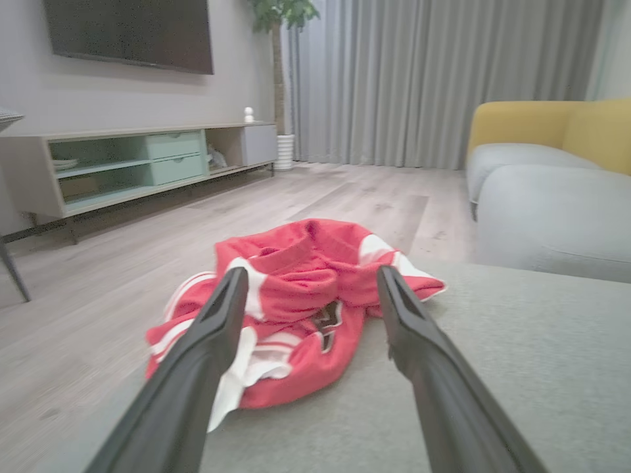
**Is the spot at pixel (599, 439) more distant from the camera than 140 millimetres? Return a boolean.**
true

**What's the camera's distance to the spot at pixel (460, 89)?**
It's about 331.2 centimetres away.

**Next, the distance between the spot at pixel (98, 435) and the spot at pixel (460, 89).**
Close to 385.8 centimetres.

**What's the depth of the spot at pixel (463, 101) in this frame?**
I'd say 333.4 centimetres.

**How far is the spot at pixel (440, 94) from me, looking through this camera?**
338.6 centimetres from the camera.

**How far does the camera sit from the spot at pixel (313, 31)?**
The spot at pixel (313, 31) sits about 363.9 centimetres away.

